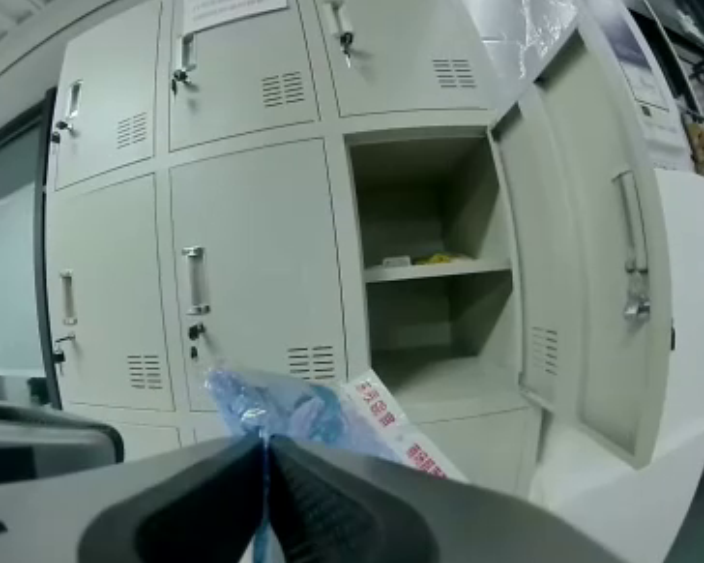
Operator: Please report the distance between the lens and point (362, 115). Answer in inches. Roughly is fine.
Robot: 17 in
Operator: Of point (246, 542) and point (180, 411), which sits deeper in the scene?
Robot: Point (180, 411)
Operator: Please report the distance between the lens and point (470, 374). Answer in inches. Roughly is fine.
Robot: 22 in
Operator: How far does the camera sit from point (407, 364) (inches)? Roughly is fine.
Robot: 27 in
Operator: At what distance from the camera does point (204, 345) appear (inches)? Roughly is fine.
Robot: 16 in
Operator: If I'm looking through this camera, how far away is point (171, 78) (inches)? Roughly is fine.
Robot: 16 in
Operator: How far apart, point to point, are point (246, 542) and point (470, 374) (inches)? Roughly is fine.
Robot: 22 in
Operator: Find the real distance, not the image one, between point (204, 345) and point (362, 115). Answer in inches. Roughly is fine.
Robot: 18 in
